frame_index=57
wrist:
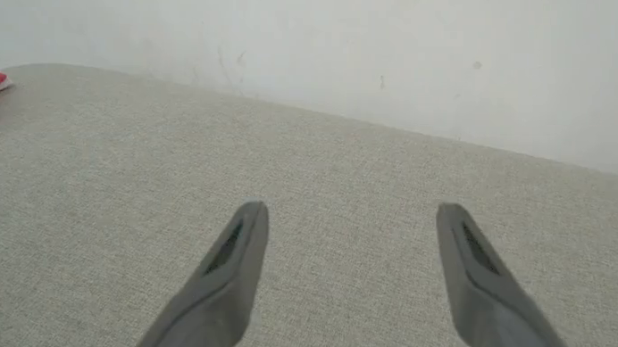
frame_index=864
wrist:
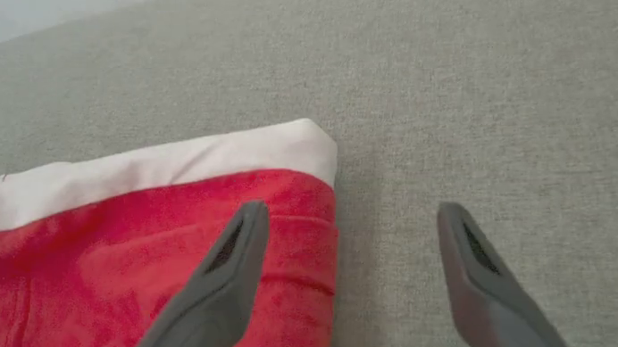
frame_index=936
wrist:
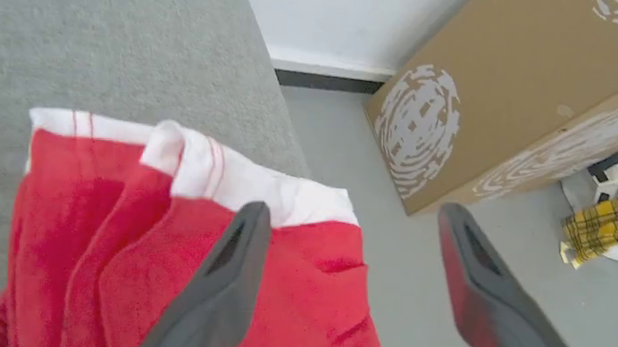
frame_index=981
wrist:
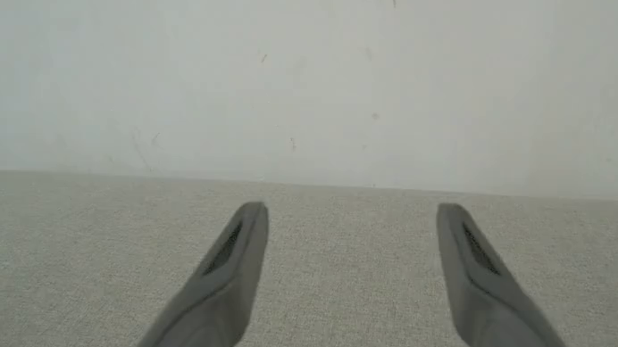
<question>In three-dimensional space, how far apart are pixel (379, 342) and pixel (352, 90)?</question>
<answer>39.4 cm</answer>
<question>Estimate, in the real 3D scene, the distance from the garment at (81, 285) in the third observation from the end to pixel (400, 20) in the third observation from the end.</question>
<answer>21.8 cm</answer>
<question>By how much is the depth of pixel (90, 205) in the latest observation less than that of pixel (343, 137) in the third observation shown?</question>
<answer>26.3 cm</answer>
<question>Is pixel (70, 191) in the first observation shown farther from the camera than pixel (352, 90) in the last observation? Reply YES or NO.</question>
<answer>NO</answer>
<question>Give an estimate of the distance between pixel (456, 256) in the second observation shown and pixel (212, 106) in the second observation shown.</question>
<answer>21.7 cm</answer>
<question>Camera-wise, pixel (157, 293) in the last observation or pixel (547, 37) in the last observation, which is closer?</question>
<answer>pixel (157, 293) in the last observation</answer>
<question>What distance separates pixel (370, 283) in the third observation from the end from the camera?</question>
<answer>16.7 cm</answer>
